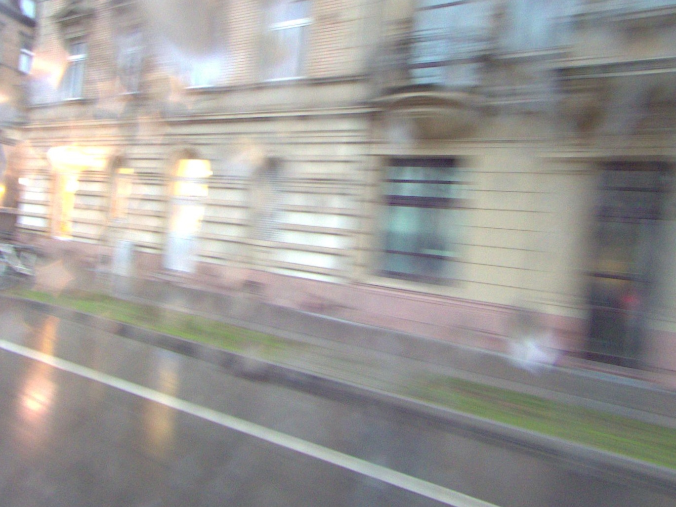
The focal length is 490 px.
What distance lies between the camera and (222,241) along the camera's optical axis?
12646 millimetres

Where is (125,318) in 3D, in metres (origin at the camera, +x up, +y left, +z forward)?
(-1.08, 3.69, 8.21)

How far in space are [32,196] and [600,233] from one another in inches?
700

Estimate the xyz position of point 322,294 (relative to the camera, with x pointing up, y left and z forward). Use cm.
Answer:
(-90, 35, 1102)

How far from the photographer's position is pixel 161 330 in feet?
25.4

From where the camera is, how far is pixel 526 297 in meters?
9.00

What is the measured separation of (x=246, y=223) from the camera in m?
12.3

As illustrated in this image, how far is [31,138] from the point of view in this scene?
675 inches

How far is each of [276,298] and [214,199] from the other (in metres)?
3.27

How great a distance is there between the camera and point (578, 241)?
28.6 feet

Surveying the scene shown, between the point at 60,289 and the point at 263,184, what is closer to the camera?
the point at 60,289

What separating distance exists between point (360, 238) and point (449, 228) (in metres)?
1.86

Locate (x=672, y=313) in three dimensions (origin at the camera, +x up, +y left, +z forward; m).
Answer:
(-0.92, -5.32, 8.13)

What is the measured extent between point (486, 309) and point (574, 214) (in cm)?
217

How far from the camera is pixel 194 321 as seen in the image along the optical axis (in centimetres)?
867

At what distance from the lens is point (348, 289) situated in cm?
1064

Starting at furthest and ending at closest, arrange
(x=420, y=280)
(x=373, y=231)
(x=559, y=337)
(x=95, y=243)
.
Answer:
(x=95, y=243)
(x=373, y=231)
(x=420, y=280)
(x=559, y=337)

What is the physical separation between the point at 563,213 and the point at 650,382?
289 centimetres

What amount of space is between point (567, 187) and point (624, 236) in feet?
4.35

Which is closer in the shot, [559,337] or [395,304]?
[559,337]

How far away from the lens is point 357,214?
35.1 feet

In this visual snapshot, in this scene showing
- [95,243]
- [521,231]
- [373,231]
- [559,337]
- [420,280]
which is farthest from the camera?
[95,243]
